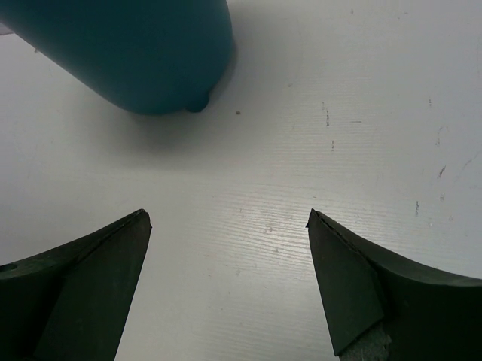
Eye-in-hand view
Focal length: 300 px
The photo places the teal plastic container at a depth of 28.9 centimetres.
